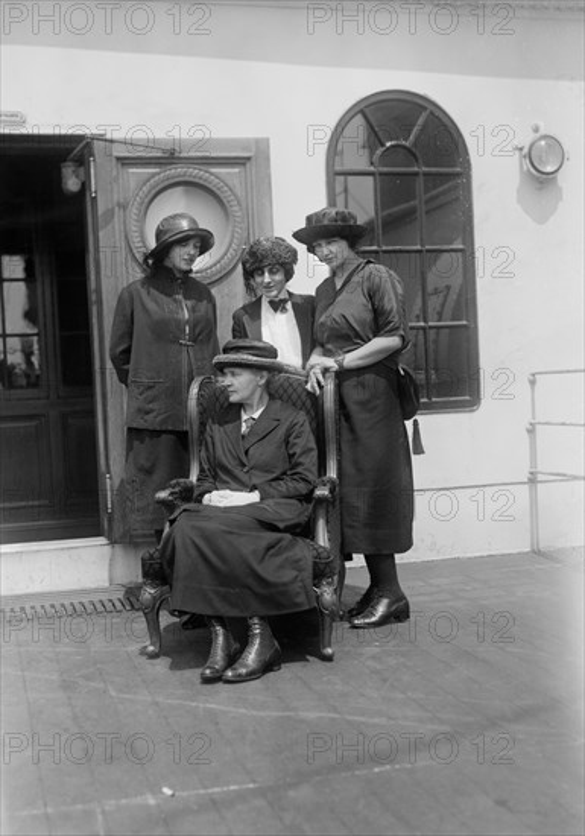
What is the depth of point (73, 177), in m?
6.180
